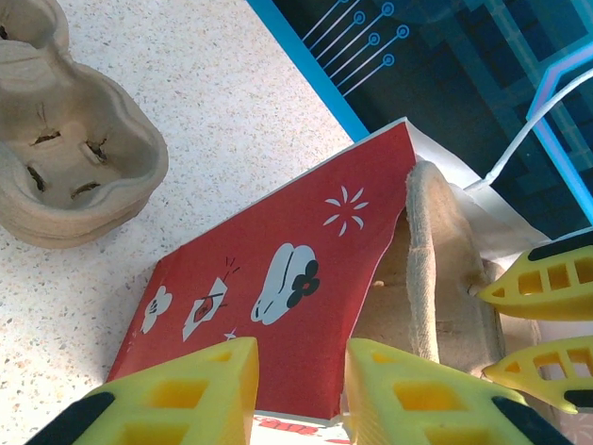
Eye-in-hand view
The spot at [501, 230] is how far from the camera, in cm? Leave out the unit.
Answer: 17.6
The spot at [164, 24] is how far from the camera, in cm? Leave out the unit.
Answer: 42.1
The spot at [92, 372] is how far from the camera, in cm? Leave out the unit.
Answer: 27.4
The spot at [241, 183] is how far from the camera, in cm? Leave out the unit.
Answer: 41.7
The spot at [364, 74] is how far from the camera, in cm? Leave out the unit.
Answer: 57.2
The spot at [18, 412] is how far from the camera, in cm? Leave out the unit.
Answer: 24.2
